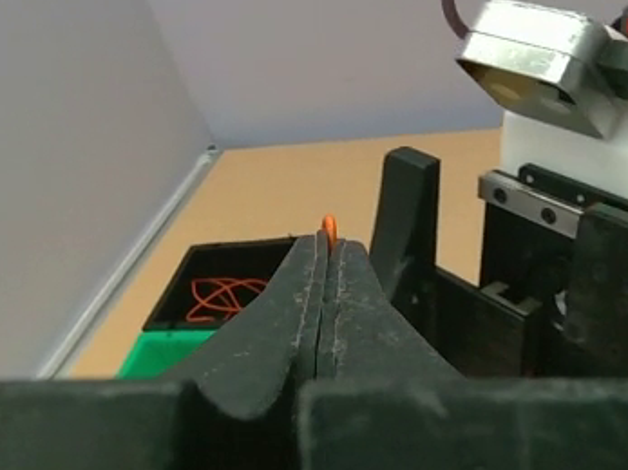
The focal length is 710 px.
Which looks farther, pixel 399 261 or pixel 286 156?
pixel 286 156

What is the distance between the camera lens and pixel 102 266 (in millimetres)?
906

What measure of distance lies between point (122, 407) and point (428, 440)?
14 millimetres

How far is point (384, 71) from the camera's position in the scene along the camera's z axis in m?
0.931

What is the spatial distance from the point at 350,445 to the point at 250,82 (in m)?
1.018

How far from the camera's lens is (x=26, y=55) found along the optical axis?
787 mm

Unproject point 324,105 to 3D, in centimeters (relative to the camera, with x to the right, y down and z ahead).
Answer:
(1.6, -18.6, 100.4)

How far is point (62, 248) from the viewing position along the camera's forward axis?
84.7 cm

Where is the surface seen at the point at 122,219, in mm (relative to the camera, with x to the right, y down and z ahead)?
(-247, -21, 938)

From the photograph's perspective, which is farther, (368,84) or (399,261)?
(368,84)

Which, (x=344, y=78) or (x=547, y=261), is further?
(x=344, y=78)

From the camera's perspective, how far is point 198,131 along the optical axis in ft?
3.557

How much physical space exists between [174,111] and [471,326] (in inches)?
32.89

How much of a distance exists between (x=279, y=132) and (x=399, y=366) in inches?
39.43

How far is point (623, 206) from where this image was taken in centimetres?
21.8

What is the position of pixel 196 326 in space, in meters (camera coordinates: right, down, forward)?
(-0.109, 0.085, 0.684)

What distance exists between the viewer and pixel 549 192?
0.784 ft

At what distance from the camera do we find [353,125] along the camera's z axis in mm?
1010

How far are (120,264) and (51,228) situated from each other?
0.119m

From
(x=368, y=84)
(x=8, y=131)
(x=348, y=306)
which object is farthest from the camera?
(x=368, y=84)

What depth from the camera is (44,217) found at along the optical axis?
0.820 metres

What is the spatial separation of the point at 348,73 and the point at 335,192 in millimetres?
176

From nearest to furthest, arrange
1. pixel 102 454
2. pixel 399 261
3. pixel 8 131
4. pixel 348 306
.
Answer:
pixel 102 454, pixel 348 306, pixel 399 261, pixel 8 131
